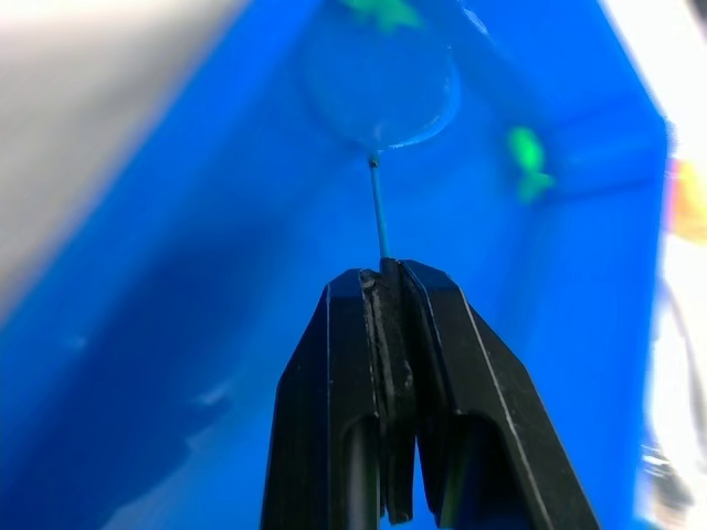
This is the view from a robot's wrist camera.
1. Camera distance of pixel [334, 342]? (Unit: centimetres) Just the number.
6.5
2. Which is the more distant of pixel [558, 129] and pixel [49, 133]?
pixel [558, 129]
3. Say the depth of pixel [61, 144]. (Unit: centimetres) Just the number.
12.1
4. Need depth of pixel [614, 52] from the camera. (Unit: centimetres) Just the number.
20.2
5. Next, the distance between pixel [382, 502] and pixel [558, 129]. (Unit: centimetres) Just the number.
23.0
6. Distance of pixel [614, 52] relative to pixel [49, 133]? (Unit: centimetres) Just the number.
23.4
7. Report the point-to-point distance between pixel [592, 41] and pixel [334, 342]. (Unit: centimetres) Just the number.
21.3
